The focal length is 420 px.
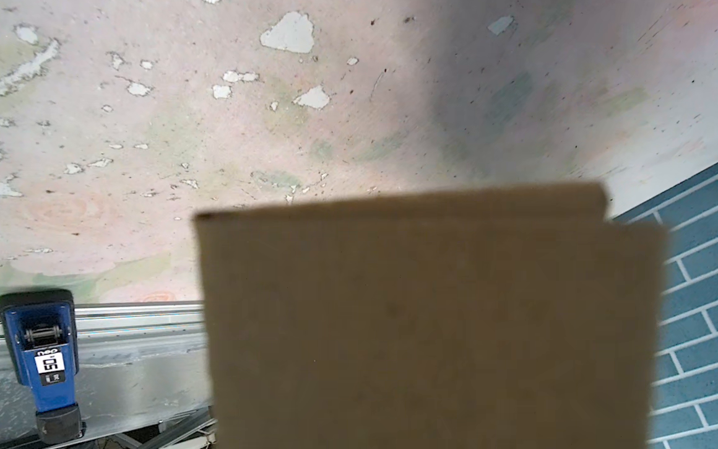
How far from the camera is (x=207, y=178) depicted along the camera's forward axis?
9.53 inches

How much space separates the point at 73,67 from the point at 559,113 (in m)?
0.278

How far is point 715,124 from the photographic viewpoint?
42.8 centimetres

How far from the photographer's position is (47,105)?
0.178 metres

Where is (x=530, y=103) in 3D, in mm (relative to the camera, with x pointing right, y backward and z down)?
(113, -281, -71)

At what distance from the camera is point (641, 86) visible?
30.9 centimetres

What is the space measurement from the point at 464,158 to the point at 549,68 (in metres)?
0.080

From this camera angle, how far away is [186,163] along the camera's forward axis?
22.9 centimetres

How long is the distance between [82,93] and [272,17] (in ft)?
0.247

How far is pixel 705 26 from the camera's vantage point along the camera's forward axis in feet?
0.887

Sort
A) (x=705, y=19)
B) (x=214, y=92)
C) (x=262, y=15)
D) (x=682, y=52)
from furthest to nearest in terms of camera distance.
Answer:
(x=682, y=52) → (x=705, y=19) → (x=214, y=92) → (x=262, y=15)

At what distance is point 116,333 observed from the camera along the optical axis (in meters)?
0.379

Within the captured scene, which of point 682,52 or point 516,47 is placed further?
point 682,52

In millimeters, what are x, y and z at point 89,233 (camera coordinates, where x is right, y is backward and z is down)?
(-147, -251, 8)

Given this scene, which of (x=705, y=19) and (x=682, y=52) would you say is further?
(x=682, y=52)

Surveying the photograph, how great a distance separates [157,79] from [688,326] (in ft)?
2.471

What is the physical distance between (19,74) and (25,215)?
0.279ft

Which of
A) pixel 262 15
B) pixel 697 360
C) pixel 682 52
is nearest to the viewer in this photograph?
pixel 262 15

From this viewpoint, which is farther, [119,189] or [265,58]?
[119,189]

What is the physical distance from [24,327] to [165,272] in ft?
0.288

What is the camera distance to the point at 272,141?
0.234 m

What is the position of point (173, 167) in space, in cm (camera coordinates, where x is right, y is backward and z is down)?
(-9.1, -22.7, -2.3)

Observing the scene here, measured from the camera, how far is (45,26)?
0.156 metres
